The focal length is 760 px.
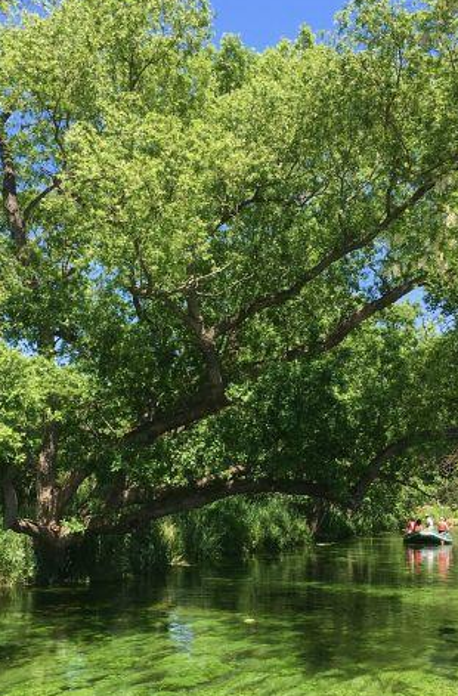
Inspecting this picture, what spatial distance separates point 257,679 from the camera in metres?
11.3

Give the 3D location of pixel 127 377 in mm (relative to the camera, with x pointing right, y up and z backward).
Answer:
(-2769, -814, -20701)

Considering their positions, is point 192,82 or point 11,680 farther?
point 192,82

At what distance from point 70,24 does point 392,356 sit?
40.0 feet

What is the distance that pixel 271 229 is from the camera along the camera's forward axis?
1883 cm

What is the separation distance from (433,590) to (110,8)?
1921cm

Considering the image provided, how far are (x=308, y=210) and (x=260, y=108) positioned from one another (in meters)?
3.05

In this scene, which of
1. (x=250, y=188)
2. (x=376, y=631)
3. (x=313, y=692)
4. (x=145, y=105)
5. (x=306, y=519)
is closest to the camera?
(x=313, y=692)

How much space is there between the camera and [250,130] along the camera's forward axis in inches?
682

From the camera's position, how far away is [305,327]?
70.0 feet

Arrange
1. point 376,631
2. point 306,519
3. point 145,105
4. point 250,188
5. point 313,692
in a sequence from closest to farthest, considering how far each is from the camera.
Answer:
1. point 313,692
2. point 376,631
3. point 250,188
4. point 145,105
5. point 306,519

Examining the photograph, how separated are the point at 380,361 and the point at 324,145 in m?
6.93

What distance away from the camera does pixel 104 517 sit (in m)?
21.9

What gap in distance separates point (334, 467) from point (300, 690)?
10247 millimetres

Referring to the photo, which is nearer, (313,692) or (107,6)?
(313,692)

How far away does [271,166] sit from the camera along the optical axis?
1720cm

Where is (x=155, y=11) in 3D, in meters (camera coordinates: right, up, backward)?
(-2.18, 9.99, -23.03)

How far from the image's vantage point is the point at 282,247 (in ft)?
61.9

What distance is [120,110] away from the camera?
1978 cm

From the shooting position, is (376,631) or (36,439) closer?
(376,631)

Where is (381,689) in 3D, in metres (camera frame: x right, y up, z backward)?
(2.18, -4.87, -10.60)

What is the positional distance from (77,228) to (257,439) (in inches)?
290

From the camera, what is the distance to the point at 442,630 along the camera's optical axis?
15.4 metres
